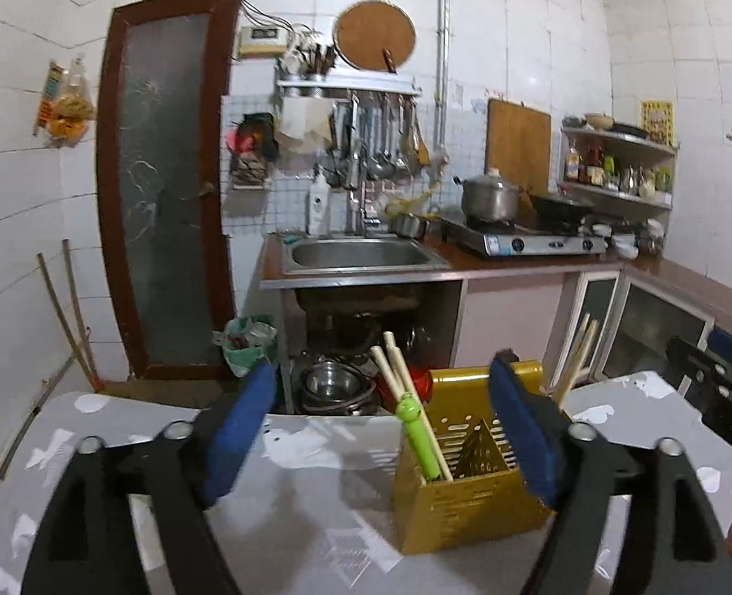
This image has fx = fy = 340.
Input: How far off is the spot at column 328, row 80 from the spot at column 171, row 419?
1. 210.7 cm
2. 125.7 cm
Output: 2.
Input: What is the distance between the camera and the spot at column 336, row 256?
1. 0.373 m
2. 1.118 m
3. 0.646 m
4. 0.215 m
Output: 2.
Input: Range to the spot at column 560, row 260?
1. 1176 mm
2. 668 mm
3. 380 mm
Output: 1.
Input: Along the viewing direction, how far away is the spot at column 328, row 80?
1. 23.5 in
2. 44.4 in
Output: 2.
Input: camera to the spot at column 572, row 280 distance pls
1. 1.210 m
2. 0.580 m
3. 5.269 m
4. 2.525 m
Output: 1.
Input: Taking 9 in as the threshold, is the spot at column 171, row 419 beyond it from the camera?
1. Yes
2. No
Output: 1.
